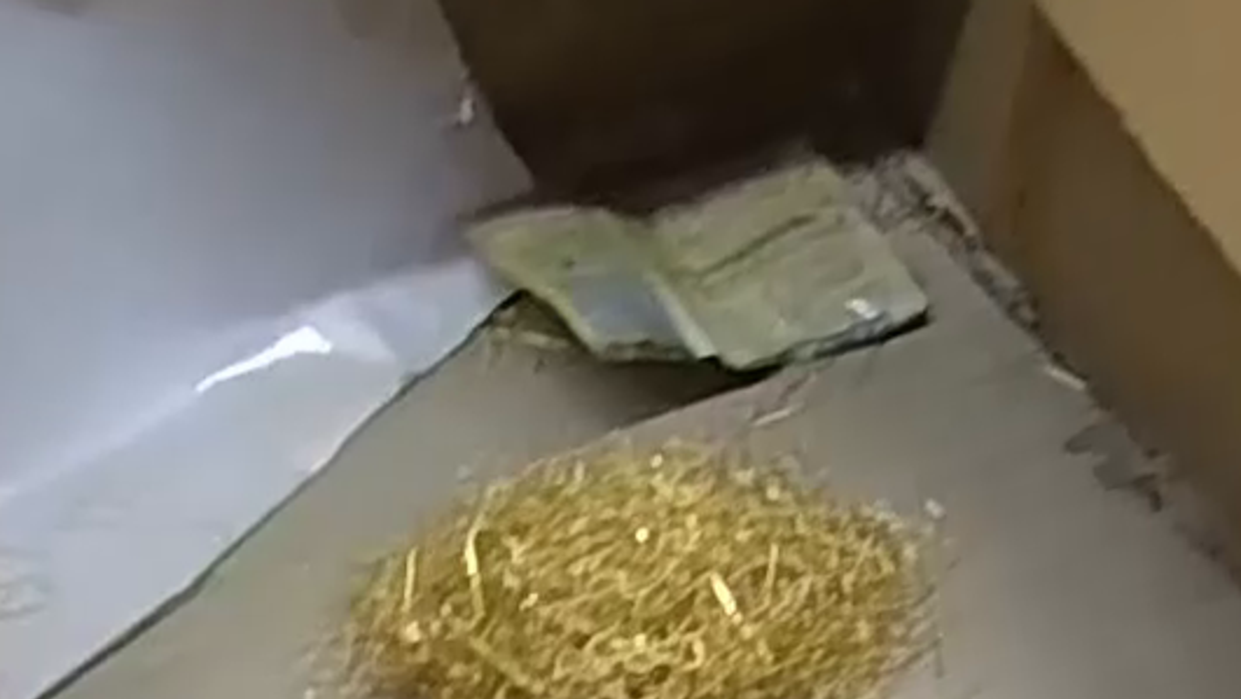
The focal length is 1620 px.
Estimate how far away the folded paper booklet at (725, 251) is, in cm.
76.0
